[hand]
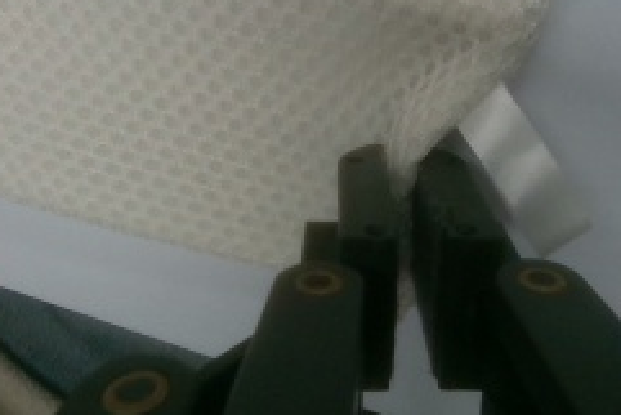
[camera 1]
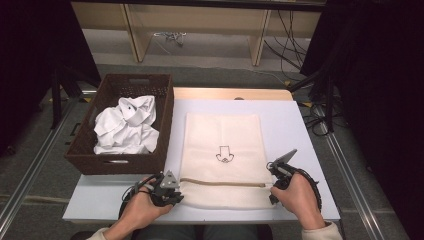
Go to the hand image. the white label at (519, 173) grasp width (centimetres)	1.0
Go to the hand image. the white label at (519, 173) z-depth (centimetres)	9.1
